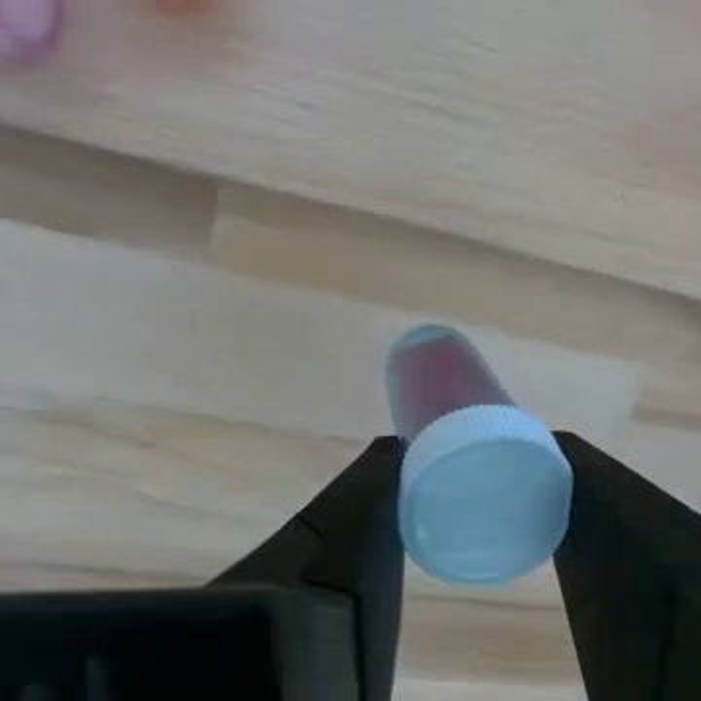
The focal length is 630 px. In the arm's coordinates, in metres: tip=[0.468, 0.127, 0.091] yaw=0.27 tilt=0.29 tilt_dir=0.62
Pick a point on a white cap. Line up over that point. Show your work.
White cap: at (485, 468)
Where the gripper would land: (469, 466)
Gap right in the picture ≈ -0.007 m, ignoring height (the point only appears right of the landing spot because of the viewpoint)
Gap up in the picture ≈ 0.010 m
Picture right, in the arm's axes = (cos(yaw), sin(yaw)) = (cos(0.27), sin(0.27)) = (0.964, 0.267)
Picture up, in the arm's axes = (-sin(yaw), cos(yaw)) = (-0.267, 0.964)
Move = gap right * picture right + gap up * picture up = -0.007 * (0.964, 0.267) + 0.010 * (-0.267, 0.964) = (-0.009, 0.008) m
Goal = tip + move = (0.468, 0.127) + (-0.009, 0.008) = (0.459, 0.135) m
Length of the move = sqrt((-0.009)^2 + 0.008^2) = 0.012 m
Lined up to begin with (within 0.02 m)? 0.012 < 0.02, so yes
